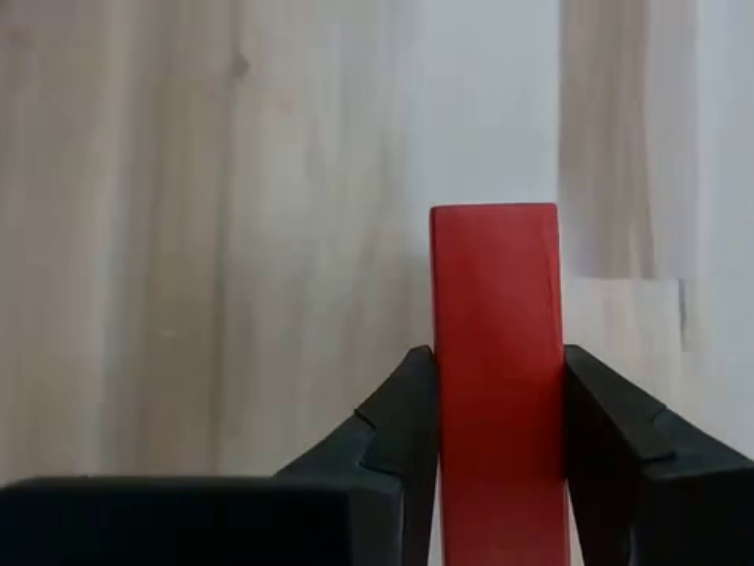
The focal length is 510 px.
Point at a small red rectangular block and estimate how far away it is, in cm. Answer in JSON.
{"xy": [498, 340], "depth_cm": 8.9}
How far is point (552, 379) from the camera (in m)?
0.089
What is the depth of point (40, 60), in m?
0.146
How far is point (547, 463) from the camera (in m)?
0.087
